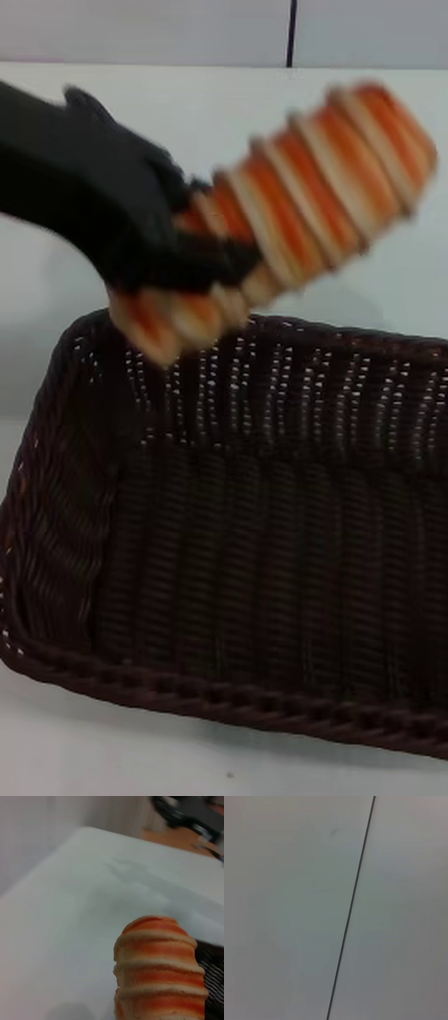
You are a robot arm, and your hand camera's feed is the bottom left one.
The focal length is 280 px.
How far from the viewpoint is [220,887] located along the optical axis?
0.76 metres

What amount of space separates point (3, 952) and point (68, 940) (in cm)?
13.2

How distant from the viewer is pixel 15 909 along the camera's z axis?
649mm

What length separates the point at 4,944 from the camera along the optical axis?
1.876 ft

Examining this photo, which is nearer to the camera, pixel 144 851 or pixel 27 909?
pixel 27 909

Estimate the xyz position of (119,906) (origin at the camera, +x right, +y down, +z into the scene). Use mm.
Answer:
(17, -4, 687)

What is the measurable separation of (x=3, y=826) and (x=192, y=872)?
50.2 centimetres

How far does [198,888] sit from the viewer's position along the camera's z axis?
75.3 centimetres

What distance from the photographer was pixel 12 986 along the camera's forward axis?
500 mm

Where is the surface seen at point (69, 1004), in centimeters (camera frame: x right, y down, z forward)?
(-7.2, 16.6, 48.6)

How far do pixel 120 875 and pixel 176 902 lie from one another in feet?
0.56

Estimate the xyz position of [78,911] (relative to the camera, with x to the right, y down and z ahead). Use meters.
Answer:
(-0.079, 0.007, 0.662)

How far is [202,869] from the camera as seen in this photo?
0.82 metres

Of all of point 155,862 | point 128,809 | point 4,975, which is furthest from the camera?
point 128,809

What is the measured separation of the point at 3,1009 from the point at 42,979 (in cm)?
8.4

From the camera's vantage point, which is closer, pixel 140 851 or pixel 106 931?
pixel 106 931

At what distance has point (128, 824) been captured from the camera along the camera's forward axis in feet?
4.64

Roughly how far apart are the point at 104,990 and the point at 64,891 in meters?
0.29

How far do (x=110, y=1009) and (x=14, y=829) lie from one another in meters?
0.43

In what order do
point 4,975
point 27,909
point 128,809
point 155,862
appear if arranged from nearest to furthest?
1. point 4,975
2. point 27,909
3. point 155,862
4. point 128,809

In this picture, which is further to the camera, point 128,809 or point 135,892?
point 128,809

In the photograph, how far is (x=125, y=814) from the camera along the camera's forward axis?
132.1 cm

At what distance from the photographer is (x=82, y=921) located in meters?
0.64
